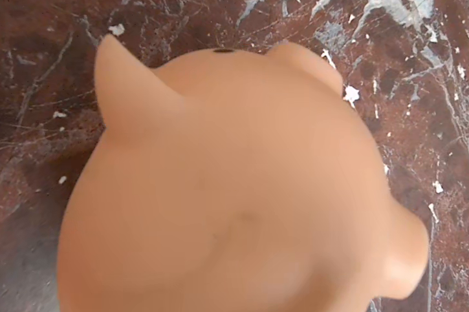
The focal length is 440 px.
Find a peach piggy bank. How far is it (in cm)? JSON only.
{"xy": [237, 238], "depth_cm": 10.6}
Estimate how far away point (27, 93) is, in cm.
17.9
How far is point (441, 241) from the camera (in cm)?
26.3
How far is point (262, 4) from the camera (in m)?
0.22
